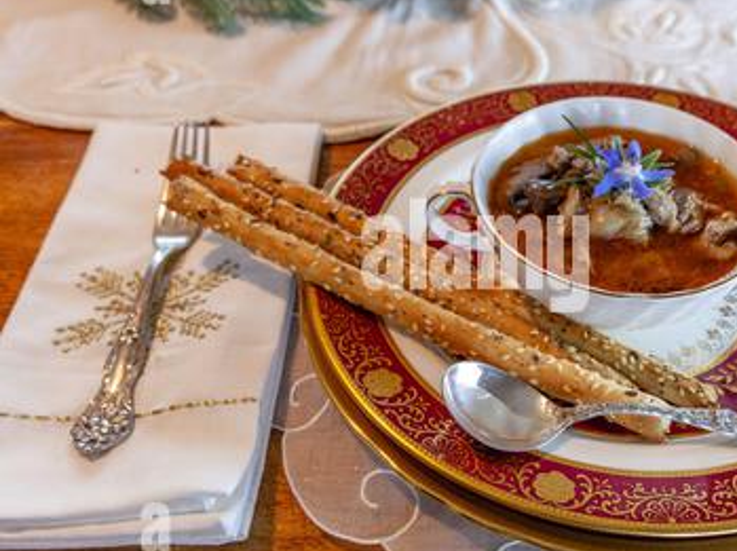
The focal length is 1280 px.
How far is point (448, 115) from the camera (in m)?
0.644
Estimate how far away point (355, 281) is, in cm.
54.1
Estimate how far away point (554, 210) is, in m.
0.565
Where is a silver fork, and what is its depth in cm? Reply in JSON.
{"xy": [142, 317], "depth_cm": 56.5}
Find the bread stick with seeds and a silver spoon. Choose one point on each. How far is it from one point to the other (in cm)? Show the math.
Bread stick with seeds: at (406, 309), depth ≈ 53.3 cm
Silver spoon: at (543, 416), depth ≈ 50.9 cm
Difference in the image plane ≈ 7.0 cm
Depth difference = 53.3 - 50.9 = 2.4 cm
Straight-line distance = √(difference in the image plane² + depth difference²) = √(7.0² + 2.4²) = 7.4 cm
